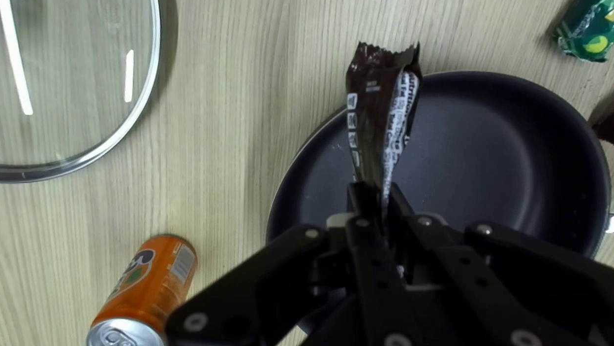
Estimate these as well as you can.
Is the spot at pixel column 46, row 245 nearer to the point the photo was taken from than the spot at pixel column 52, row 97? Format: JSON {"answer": false}
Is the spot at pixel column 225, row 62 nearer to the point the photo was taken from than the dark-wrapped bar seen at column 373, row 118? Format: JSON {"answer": false}
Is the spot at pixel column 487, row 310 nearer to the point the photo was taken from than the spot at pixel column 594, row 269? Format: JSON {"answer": true}
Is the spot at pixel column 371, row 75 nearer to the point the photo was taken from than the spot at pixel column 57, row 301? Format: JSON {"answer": true}
